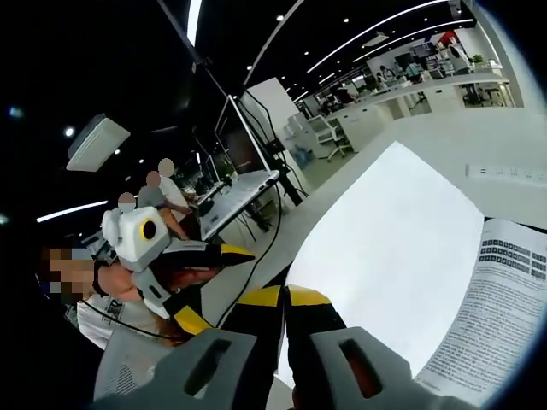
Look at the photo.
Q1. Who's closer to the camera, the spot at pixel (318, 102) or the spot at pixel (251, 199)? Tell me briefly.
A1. The spot at pixel (251, 199), I think.

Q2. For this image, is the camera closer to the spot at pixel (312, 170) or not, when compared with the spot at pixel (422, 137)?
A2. No

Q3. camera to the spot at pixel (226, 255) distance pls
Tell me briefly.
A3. I'd estimate 9.1 inches.

